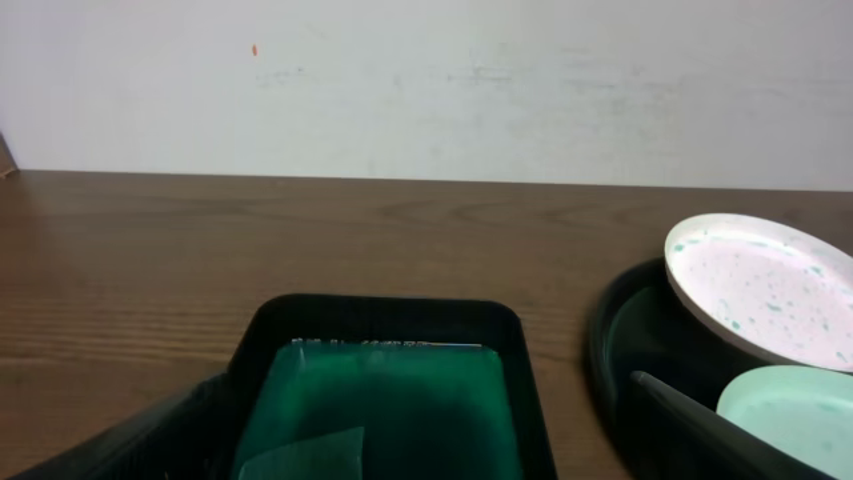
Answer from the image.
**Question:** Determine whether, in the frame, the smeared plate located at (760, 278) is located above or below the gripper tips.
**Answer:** above

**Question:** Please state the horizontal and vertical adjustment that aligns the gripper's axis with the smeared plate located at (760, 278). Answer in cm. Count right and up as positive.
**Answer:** (+30.6, -13.2)

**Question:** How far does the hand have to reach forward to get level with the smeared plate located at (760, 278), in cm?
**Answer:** 27.1

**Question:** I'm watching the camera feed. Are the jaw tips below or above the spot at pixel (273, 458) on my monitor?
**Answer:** above

